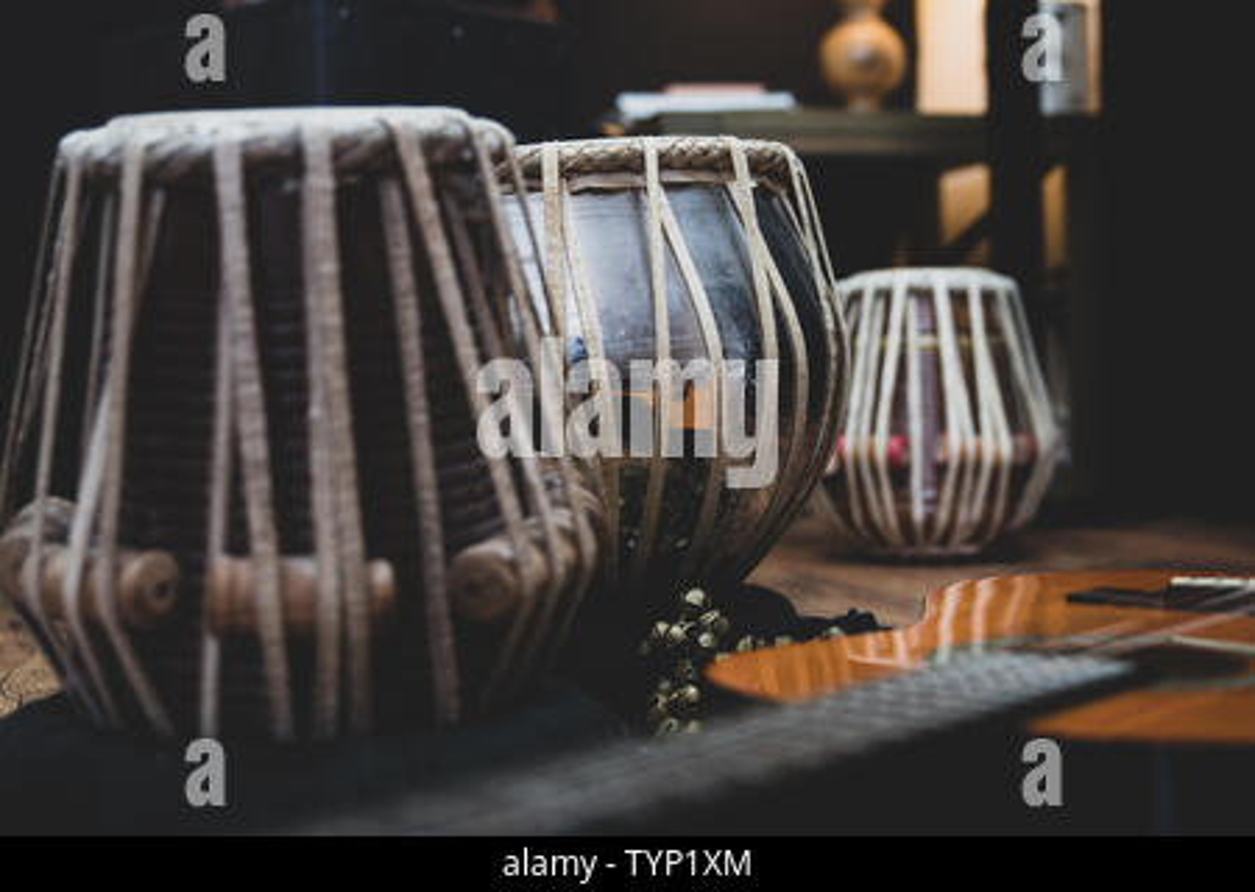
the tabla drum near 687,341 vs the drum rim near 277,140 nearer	The drum rim.
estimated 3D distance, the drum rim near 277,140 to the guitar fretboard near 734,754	32 cm.
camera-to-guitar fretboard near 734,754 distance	75 cm.
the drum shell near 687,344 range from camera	115 cm.
